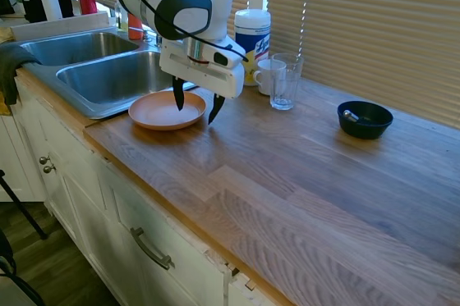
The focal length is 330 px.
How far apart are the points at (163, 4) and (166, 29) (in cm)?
4.1
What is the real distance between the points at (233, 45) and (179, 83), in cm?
16.3
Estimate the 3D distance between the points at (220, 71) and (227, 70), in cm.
2.7
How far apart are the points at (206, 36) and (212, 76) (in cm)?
9.4
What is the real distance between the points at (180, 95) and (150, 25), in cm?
23.4
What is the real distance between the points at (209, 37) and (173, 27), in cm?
9.9
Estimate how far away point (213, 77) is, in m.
0.69
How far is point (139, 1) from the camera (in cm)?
55.4
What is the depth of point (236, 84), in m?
0.67
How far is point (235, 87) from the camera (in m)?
0.67
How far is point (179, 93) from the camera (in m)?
0.77
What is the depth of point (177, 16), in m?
0.53
